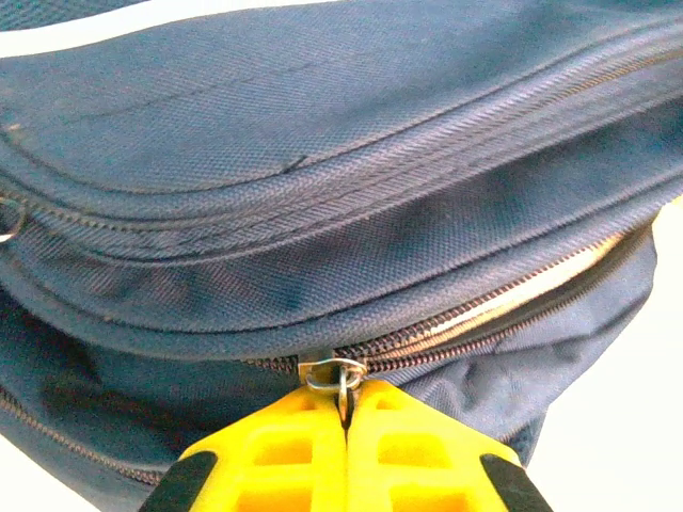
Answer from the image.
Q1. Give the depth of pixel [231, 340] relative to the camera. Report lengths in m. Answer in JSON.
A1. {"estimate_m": 0.086}

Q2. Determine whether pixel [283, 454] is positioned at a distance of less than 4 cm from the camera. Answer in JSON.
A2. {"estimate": false}

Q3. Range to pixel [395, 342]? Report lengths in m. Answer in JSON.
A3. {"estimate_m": 0.091}

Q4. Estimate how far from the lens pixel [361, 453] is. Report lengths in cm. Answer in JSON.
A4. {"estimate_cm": 6.2}

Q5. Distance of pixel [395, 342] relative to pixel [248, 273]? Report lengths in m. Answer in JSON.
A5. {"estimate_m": 0.035}

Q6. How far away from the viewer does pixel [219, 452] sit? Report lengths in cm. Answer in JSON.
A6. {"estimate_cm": 6.3}

